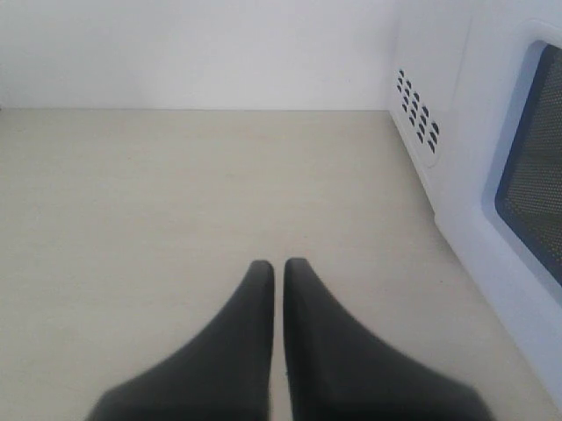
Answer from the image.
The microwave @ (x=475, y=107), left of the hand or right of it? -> Right
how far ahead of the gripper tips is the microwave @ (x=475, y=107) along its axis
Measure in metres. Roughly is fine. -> 0.25 metres
